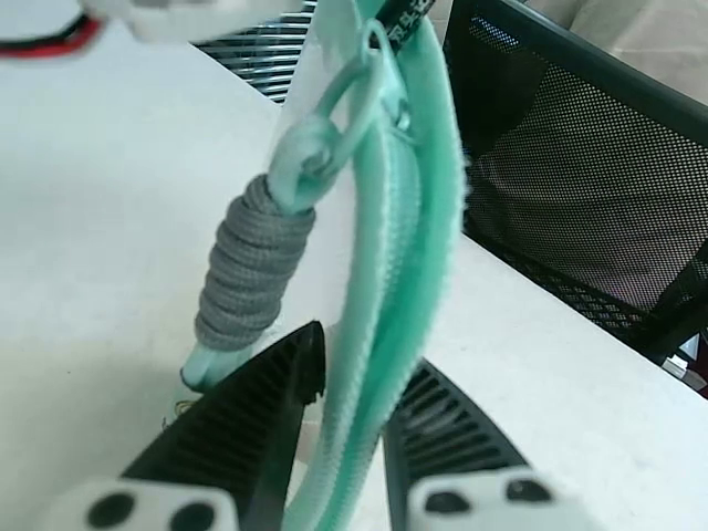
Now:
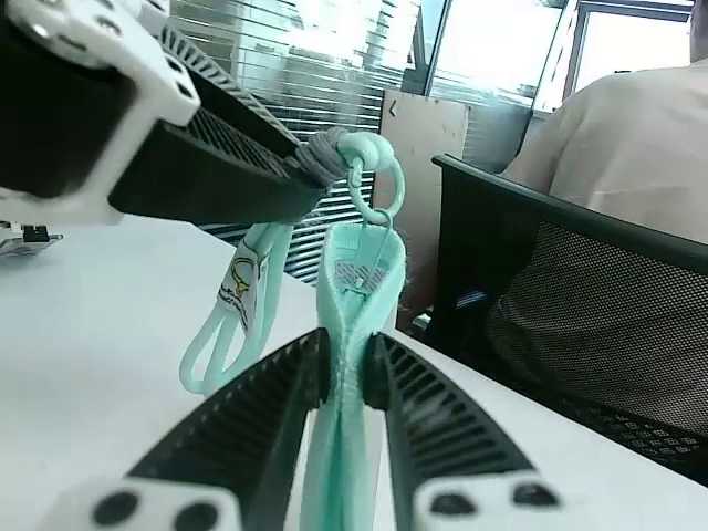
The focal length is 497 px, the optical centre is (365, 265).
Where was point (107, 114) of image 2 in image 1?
moved
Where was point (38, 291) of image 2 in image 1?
out of view
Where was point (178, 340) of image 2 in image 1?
[156, 79]
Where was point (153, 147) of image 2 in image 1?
moved
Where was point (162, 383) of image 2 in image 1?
[133, 127]
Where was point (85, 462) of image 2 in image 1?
[37, 204]
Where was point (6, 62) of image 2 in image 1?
moved
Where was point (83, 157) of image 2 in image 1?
moved
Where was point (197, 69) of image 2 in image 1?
out of view
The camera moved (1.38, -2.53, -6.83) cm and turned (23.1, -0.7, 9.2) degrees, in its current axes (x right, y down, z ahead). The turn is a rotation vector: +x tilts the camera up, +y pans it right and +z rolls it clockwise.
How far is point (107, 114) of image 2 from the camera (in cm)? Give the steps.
In image 1: it moved, so can't triangulate
Estimated depth: about 9.2 cm
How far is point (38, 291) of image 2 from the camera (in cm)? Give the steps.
In image 1: out of view, so can't triangulate
Estimated depth: about 51.0 cm
